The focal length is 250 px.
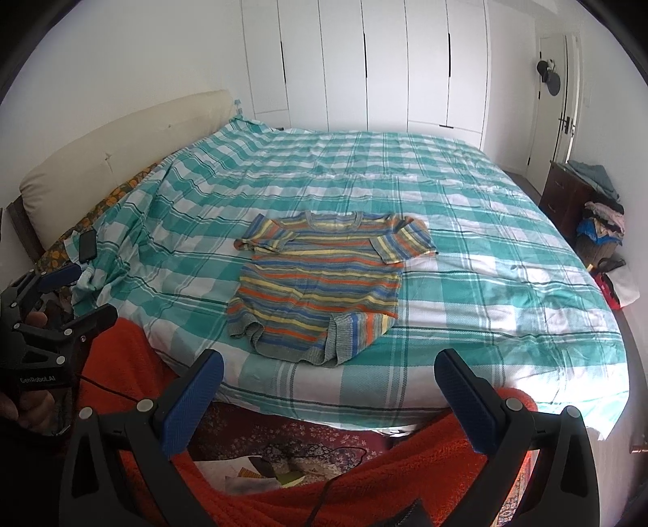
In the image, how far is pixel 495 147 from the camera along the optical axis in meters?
2.210

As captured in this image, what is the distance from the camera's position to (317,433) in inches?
28.09

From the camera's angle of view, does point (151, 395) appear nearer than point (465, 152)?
Yes

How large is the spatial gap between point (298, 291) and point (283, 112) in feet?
7.880

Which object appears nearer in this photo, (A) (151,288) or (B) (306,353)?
(B) (306,353)

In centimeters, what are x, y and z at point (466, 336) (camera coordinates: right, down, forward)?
(26.2, 10.9, 40.9)

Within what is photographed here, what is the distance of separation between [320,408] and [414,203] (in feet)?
2.254

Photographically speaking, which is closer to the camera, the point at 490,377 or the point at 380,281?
the point at 490,377

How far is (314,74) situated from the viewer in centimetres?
180.9

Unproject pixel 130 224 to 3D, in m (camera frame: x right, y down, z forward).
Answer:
(-0.680, -0.185, 0.647)

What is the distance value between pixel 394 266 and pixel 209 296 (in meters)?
0.443

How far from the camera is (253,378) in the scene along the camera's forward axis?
0.391m

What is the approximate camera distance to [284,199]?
0.874 m

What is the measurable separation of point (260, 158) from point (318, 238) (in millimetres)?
901

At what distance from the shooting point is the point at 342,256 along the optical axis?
2.017 ft

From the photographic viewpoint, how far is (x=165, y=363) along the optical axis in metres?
0.448

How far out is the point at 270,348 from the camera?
42.4 cm

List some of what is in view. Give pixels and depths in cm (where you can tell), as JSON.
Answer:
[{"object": "small striped knit t-shirt", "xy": [320, 280], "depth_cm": 55.5}, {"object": "cream headboard", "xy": [122, 142]}, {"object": "black phone", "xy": [86, 245]}, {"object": "teal checked bed cover", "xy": [486, 284], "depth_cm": 50.3}]
